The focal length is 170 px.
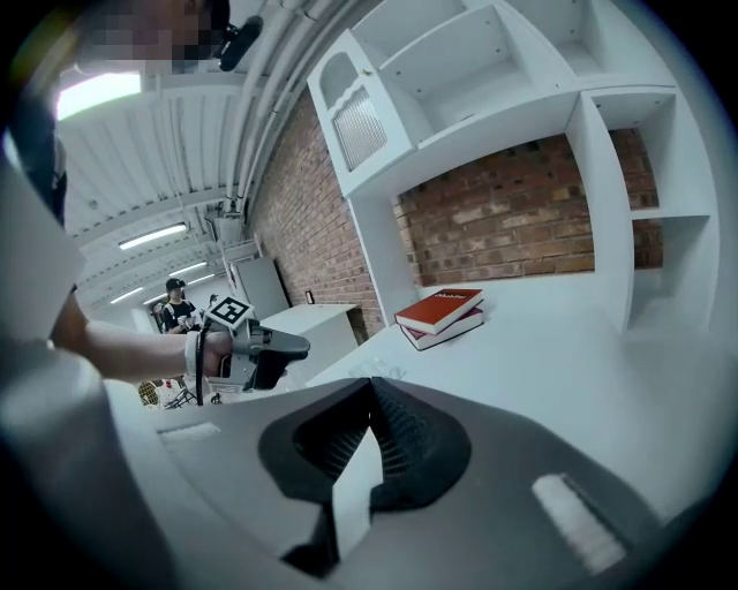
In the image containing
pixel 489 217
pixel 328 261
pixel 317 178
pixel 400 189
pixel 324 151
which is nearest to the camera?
pixel 489 217

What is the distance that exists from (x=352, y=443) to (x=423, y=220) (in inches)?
30.53

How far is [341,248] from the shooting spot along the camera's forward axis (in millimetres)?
1158

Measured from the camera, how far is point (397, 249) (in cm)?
71.3

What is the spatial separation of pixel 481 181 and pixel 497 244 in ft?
0.77

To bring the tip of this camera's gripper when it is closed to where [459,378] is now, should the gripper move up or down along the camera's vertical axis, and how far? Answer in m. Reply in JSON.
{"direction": "down", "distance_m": 0.127}

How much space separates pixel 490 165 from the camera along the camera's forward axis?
458mm

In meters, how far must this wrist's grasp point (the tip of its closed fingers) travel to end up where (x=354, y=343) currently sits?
1.15

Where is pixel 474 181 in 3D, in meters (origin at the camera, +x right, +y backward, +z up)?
(0.368, -0.518, 0.386)

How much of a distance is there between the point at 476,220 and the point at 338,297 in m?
1.11

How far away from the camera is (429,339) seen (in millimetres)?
434

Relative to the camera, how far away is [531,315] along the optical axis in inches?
15.22

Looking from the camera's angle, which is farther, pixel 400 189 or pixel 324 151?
pixel 324 151

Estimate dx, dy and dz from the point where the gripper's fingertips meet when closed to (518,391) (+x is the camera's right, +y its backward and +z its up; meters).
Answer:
(0.253, -0.110, -0.120)

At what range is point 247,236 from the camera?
9.864 feet

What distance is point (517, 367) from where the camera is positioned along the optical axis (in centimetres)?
26.3

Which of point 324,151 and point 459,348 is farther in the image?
point 324,151

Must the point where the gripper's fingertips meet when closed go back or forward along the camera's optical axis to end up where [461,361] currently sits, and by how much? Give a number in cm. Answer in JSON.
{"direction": "forward", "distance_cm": 24.2}

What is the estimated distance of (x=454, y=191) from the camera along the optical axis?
58.1 centimetres

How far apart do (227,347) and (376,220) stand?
60.0 centimetres

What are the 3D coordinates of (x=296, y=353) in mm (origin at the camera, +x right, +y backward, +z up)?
(-121, -258, -104)

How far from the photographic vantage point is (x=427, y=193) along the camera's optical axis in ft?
2.15

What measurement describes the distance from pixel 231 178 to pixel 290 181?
899 millimetres

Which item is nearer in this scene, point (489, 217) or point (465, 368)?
point (465, 368)

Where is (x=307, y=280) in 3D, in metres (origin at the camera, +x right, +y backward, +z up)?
(-0.658, -1.702, 0.079)

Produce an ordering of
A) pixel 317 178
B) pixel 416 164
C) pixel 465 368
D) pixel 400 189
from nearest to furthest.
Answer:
pixel 465 368 < pixel 416 164 < pixel 400 189 < pixel 317 178

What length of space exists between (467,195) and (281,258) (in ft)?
6.81
